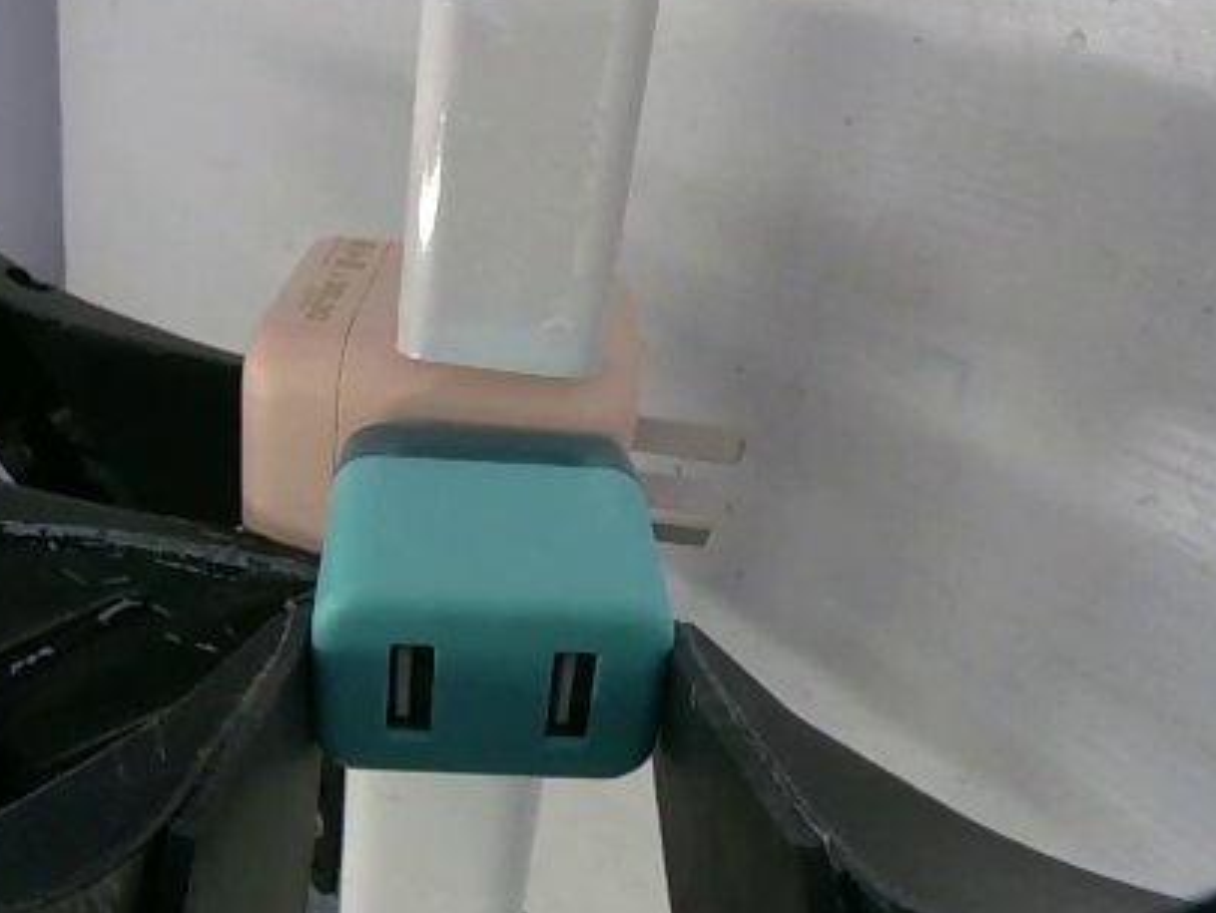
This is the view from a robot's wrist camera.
<question>To slide the beige socket block at (324, 372) away from the centre of the photo, which side of it should you push on, left or right?</question>
<answer>right</answer>
<question>If you covered the left half of this photo with your hand, would most of the beige socket block at (324, 372) still be visible?</question>
<answer>no</answer>
